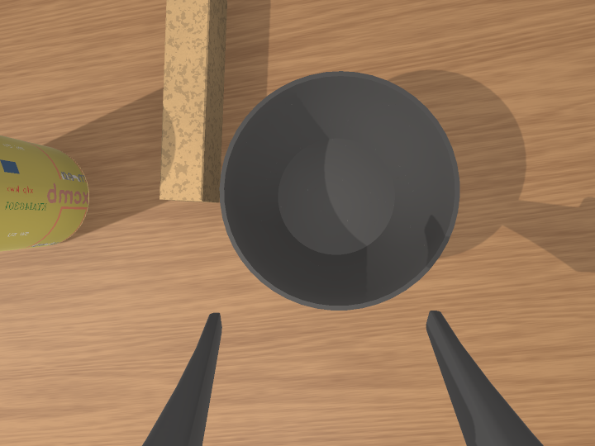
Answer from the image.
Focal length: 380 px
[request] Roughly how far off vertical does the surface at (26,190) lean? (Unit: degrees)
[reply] 0°
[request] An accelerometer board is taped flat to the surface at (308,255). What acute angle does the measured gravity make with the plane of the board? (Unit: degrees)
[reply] 29°
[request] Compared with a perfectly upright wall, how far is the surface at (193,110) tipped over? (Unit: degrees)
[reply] 90°
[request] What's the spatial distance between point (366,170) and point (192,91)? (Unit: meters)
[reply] 0.109 m
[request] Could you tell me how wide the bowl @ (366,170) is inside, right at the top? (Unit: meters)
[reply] 0.107 m
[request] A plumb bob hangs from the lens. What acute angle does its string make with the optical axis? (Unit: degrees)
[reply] 6°
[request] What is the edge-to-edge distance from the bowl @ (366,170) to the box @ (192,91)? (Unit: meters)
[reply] 0.023 m
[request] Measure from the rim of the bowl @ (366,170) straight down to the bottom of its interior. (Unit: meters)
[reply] 0.053 m
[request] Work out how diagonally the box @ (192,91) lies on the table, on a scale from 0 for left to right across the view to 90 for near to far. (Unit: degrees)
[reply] 87°
